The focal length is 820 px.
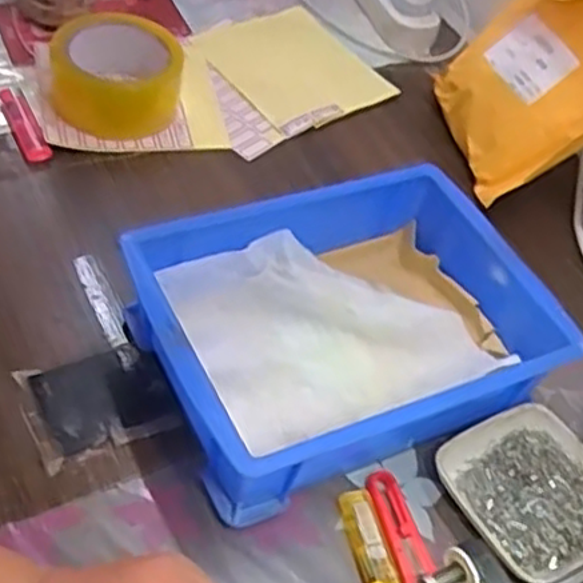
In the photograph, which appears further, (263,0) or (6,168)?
(263,0)

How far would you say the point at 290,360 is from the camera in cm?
52.3

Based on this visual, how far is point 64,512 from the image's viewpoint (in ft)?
1.473

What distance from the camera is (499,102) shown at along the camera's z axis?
2.284 feet

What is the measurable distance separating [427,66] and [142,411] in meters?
0.489

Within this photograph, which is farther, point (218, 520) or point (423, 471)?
point (423, 471)

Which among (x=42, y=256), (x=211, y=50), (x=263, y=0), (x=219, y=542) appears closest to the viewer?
(x=219, y=542)

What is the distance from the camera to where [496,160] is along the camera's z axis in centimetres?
69.6

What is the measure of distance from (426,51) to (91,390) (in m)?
0.519

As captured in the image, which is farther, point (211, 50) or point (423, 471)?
point (211, 50)

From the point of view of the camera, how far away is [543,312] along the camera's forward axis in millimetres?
524

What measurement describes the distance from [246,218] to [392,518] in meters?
0.210

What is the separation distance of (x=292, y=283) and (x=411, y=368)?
9.7 cm

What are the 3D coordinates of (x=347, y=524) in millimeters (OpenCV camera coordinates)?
(32, 137, 478)

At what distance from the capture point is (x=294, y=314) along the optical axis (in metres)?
0.543

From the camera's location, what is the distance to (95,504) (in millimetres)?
457

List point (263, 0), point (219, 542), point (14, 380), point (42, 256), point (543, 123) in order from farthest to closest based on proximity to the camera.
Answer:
point (263, 0) → point (543, 123) → point (42, 256) → point (14, 380) → point (219, 542)

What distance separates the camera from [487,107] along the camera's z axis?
2.300ft

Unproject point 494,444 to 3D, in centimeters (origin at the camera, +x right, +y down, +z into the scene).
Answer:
(12.7, 9.7, 52.2)

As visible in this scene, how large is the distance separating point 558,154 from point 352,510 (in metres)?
0.354

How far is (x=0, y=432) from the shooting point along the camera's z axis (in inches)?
18.72

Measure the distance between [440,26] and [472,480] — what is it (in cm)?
50.1

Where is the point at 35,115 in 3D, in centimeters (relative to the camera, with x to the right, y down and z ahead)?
(-21.0, -14.3, 66.8)
